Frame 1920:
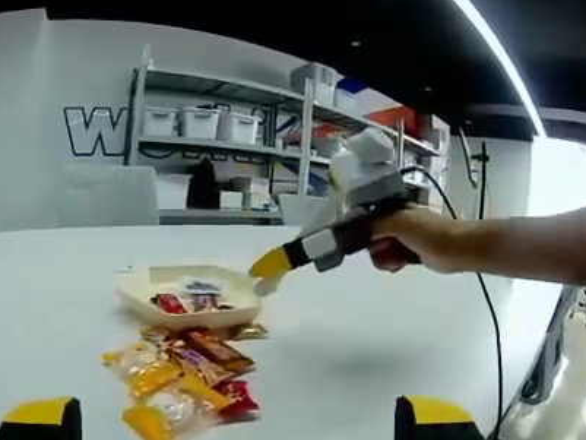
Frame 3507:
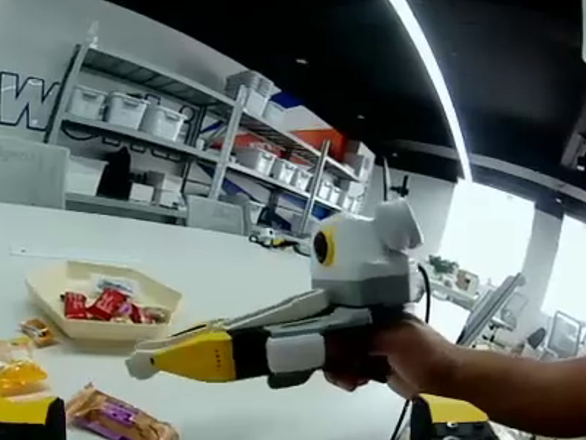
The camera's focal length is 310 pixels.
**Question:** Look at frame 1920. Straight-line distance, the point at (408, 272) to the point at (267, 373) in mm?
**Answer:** 651 millimetres

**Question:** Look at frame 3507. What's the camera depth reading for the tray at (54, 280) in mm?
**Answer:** 328 millimetres

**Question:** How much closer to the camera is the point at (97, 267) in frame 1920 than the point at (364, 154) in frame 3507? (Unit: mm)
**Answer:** 4762 millimetres

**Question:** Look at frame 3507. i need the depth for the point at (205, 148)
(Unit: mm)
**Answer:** 3114 millimetres

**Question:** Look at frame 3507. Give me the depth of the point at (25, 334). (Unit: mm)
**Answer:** 211 millimetres

